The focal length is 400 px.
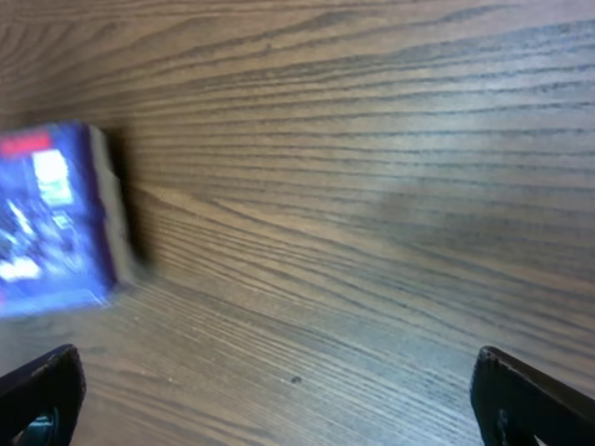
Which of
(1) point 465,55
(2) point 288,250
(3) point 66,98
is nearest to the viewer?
(1) point 465,55

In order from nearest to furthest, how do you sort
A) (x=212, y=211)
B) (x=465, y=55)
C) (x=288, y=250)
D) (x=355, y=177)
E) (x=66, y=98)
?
(x=465, y=55)
(x=355, y=177)
(x=288, y=250)
(x=212, y=211)
(x=66, y=98)

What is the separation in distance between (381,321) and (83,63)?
0.995 feet

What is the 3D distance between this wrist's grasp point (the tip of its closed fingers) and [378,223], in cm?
14.9

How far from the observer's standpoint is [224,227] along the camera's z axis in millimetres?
279

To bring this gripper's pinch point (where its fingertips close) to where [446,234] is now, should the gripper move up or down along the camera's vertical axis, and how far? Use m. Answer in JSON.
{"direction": "up", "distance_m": 0.028}

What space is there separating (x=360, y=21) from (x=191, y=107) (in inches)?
4.95

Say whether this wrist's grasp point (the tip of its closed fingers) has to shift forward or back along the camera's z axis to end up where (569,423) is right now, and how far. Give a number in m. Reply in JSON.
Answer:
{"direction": "back", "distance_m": 0.028}

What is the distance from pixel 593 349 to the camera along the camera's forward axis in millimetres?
194

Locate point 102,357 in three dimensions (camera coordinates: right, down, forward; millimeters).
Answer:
(-185, 127, 370)

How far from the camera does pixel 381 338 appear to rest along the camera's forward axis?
0.791 feet

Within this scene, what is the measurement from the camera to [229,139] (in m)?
0.266

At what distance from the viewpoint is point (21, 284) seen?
0.273 m

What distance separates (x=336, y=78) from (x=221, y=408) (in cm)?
25.4

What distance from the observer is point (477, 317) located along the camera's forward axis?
8.46 inches

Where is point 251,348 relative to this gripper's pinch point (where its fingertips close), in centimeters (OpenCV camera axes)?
(-2.8, 5.6, 19.2)

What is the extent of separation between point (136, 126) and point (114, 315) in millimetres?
169

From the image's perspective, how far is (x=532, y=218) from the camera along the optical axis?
0.197 meters

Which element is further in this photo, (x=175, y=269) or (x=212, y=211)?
(x=175, y=269)

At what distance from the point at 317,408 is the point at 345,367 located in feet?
0.130

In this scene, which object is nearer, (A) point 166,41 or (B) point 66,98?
(A) point 166,41

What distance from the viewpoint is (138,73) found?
293mm

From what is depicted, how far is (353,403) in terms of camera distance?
257mm

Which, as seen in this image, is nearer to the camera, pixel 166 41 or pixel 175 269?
pixel 166 41

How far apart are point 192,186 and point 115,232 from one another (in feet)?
0.214

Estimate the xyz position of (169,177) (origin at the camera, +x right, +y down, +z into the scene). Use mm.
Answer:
(-96, -34, 295)

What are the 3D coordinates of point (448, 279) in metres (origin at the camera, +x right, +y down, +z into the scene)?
(0.080, 0.030, 0.218)
